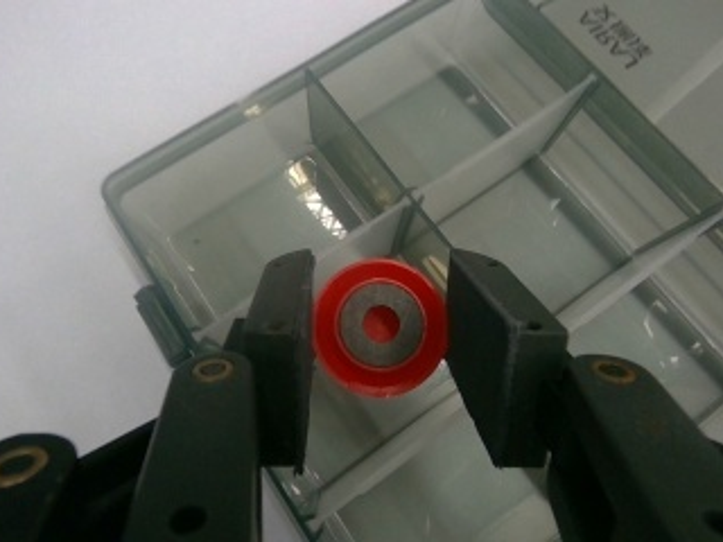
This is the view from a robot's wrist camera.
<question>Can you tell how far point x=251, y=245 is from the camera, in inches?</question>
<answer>It's roughly 6.3 in from the lens.</answer>
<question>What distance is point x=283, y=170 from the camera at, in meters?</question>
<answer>It's about 0.168 m away.</answer>
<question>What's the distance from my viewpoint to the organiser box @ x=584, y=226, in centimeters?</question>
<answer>About 16.8 cm.</answer>
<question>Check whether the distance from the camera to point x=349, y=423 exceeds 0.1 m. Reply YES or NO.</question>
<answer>YES</answer>
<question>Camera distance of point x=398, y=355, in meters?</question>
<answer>Estimated at 0.087 m.</answer>
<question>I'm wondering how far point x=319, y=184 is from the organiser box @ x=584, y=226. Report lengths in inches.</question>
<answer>approx 3.5 in</answer>
